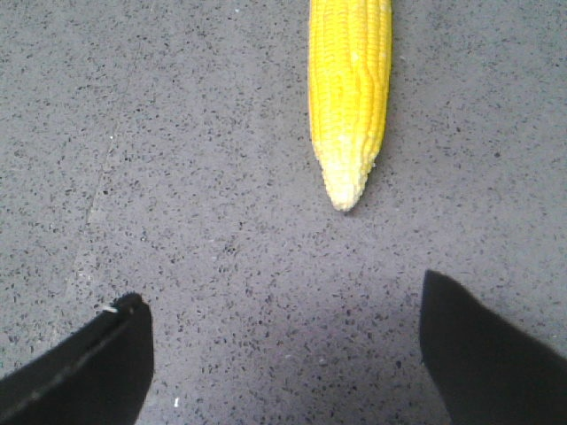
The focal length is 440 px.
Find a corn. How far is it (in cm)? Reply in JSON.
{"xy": [349, 30], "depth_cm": 24.9}
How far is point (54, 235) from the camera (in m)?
0.247
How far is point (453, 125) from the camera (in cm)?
27.5
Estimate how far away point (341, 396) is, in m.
0.208
